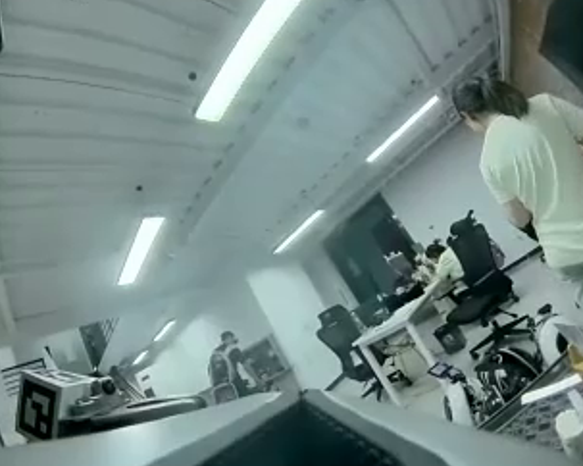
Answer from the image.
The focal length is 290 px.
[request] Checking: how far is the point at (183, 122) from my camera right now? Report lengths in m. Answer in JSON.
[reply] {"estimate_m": 2.18}
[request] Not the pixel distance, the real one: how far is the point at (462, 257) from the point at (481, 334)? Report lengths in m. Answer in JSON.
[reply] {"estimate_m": 0.93}
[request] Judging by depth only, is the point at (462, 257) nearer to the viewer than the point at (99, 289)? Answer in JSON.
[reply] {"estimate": true}
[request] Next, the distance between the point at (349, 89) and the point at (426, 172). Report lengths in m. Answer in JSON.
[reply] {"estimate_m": 2.48}
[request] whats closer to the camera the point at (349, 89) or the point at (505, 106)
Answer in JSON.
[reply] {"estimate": "point at (505, 106)"}
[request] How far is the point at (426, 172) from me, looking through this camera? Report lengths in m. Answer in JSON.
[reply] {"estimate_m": 4.63}
